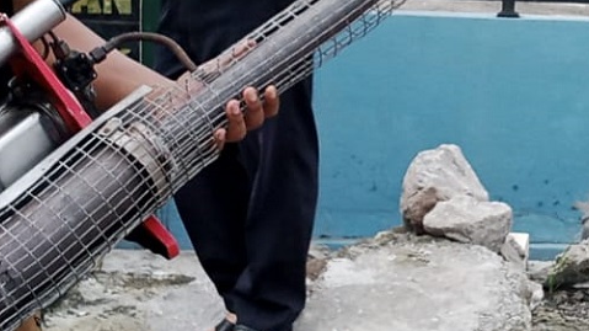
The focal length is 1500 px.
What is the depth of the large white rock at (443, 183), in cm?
506.2
